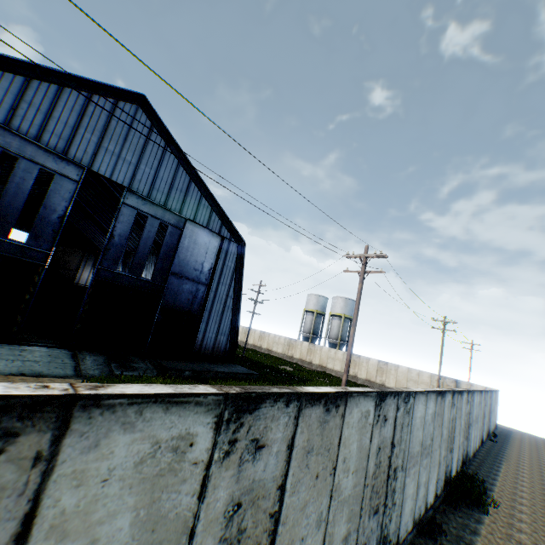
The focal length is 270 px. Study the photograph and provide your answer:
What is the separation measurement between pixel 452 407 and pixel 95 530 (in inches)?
481

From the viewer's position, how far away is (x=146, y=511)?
202 cm

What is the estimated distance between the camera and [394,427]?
19.1 ft

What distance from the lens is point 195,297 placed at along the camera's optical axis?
22.1 meters

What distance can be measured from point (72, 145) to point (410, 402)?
20.6 metres

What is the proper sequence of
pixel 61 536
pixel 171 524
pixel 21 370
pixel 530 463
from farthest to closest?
1. pixel 530 463
2. pixel 21 370
3. pixel 171 524
4. pixel 61 536

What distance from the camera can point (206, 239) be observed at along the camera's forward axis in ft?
74.5

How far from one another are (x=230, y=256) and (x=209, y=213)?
4190 mm

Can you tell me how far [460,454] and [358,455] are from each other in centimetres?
1110

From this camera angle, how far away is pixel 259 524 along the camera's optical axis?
9.49ft

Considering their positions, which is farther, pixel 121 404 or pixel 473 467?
pixel 473 467

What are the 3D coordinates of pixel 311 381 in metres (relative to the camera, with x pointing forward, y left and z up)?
(27.64, -3.93, -11.01)

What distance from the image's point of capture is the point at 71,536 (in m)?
1.68

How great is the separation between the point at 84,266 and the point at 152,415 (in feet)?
216

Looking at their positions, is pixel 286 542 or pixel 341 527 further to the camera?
pixel 341 527

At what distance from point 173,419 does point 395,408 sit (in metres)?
5.30

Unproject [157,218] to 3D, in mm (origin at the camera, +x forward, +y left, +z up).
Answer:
(19484, 8250, 3866)

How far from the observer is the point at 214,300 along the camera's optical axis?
23438 mm

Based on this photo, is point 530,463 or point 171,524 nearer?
point 171,524

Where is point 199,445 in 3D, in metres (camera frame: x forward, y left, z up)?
(2.33, 0.62, -1.48)

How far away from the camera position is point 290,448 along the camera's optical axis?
10.6 feet

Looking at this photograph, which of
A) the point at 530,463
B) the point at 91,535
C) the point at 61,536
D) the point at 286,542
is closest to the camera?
the point at 61,536

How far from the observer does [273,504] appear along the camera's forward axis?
3051 millimetres
